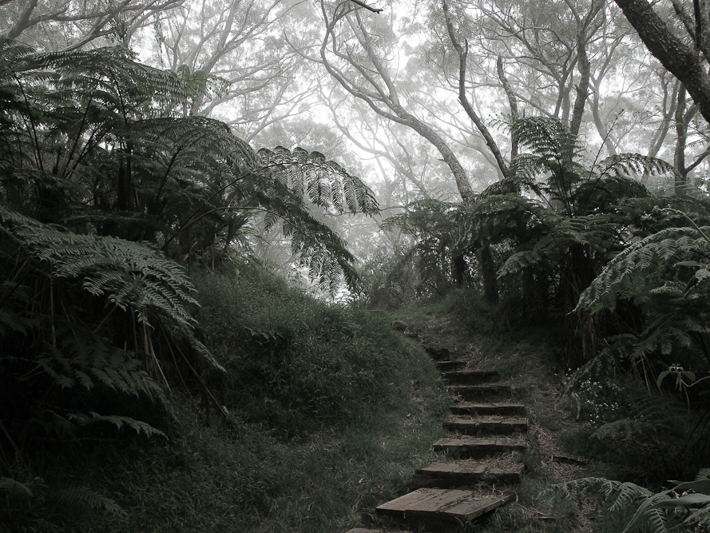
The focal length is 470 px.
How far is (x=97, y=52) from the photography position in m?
3.43

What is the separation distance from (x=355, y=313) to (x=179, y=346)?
2.73 meters

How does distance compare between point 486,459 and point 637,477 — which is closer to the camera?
point 637,477

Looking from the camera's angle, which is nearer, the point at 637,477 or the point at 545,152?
the point at 637,477

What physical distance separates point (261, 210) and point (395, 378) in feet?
8.98

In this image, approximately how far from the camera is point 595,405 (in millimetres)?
4331

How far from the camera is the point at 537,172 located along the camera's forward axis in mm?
5484

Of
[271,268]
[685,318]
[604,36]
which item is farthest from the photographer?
[604,36]

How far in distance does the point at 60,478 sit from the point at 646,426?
12.3 feet

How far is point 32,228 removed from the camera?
7.77 ft

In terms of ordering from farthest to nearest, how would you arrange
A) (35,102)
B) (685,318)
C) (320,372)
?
(320,372)
(35,102)
(685,318)

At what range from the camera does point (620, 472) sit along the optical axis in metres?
3.33

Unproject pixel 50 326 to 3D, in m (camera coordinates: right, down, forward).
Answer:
(-1.94, 0.38, 3.04)

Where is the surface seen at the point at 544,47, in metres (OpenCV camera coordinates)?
(4.78, -5.53, 11.90)

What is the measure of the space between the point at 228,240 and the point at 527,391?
3819mm

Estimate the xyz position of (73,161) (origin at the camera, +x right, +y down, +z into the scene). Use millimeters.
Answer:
(-2674, -1000, 4510)

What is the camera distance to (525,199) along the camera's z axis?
4948 mm

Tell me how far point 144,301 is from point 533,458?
10.7 feet

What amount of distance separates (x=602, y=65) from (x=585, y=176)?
522 inches

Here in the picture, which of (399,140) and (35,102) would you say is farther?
(399,140)

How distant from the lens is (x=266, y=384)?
463cm

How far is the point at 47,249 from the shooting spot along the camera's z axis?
226cm

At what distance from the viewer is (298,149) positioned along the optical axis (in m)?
4.09
